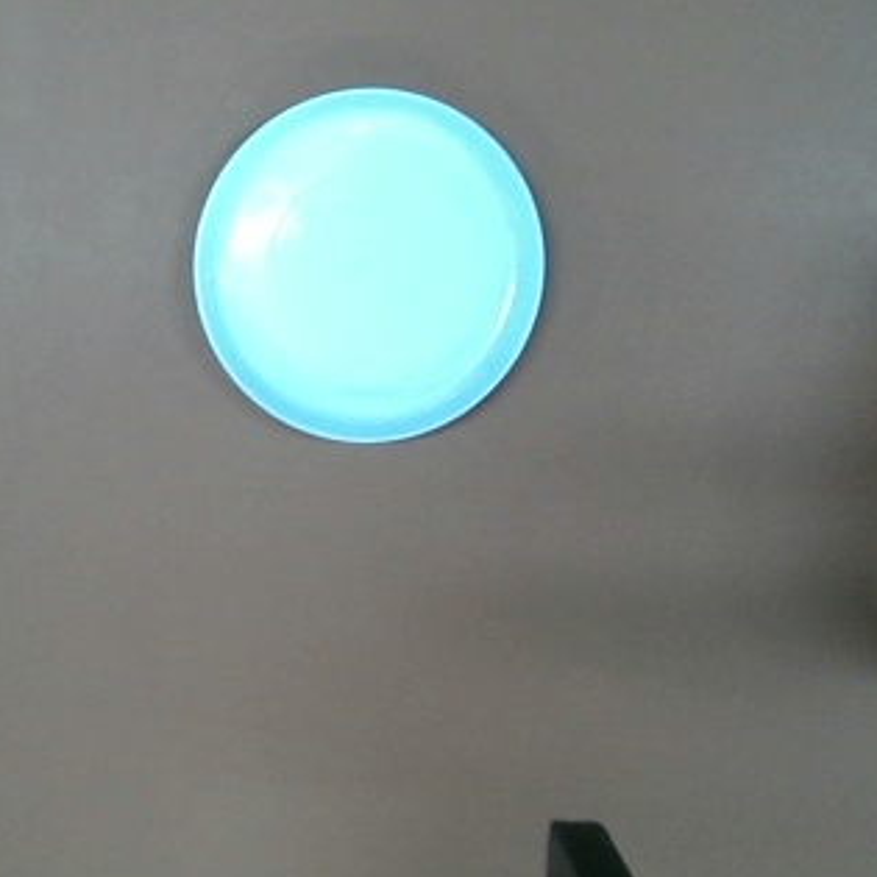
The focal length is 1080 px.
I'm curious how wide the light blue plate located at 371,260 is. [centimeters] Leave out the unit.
18.5

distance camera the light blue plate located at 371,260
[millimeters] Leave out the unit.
583

